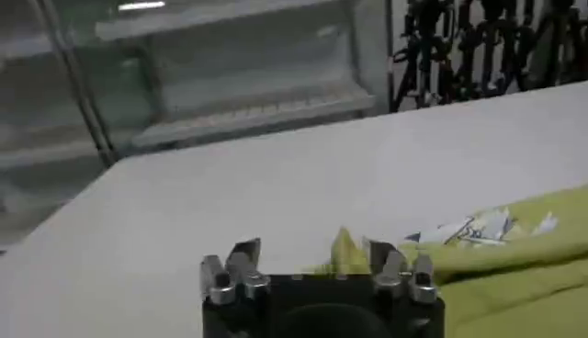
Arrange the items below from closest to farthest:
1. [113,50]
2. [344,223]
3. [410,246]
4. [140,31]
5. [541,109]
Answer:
[410,246] < [344,223] < [541,109] < [140,31] < [113,50]

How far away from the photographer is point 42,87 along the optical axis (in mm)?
1308

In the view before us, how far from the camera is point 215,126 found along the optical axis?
3.602ft

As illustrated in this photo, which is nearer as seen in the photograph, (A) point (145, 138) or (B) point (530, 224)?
(B) point (530, 224)

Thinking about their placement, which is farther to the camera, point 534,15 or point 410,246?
point 534,15

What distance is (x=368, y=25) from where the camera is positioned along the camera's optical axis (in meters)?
1.06

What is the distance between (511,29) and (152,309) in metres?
1.56

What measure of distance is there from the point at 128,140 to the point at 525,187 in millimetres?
1173

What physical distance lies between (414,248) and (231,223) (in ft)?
0.72

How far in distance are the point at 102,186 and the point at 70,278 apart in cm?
25.2

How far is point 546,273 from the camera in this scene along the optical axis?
25.2cm

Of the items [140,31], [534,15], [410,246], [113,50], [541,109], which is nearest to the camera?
[410,246]

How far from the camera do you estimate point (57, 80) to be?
1.30 metres

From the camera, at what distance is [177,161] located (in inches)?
24.10

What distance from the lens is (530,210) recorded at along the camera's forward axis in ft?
1.02

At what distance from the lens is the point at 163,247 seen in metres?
0.36

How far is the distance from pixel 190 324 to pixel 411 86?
131.3 cm

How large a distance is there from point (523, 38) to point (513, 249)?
1491 mm

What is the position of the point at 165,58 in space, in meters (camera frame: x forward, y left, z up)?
(1.350, 0.578, 0.513)

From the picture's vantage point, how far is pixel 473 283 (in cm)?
25.3

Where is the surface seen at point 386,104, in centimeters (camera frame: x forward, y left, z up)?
(101.3, -30.6, 23.0)

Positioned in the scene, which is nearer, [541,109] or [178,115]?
[541,109]

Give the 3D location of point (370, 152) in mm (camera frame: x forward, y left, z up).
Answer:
(518, -129, 36)
